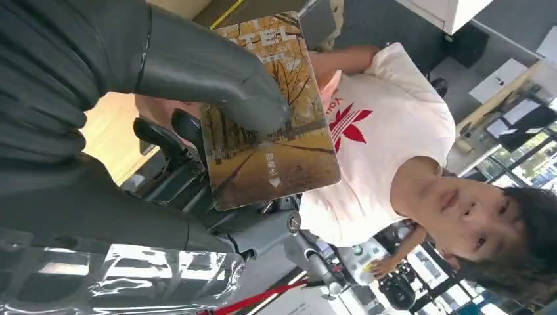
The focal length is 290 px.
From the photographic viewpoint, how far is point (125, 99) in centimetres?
52.5

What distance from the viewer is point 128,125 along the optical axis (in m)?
0.574

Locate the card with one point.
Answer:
[268, 142]

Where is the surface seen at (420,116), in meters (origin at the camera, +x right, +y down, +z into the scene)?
(0.317, -0.097, 0.636)

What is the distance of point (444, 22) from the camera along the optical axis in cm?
43.8

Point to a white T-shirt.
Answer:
(374, 125)

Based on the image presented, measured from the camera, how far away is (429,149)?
2.017ft

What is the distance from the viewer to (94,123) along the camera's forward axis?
52.9 cm

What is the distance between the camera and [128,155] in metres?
0.637

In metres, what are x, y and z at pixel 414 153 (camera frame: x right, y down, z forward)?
(0.296, -0.014, 0.616)

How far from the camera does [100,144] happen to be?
1.874 ft

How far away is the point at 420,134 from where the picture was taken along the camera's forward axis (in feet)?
2.055
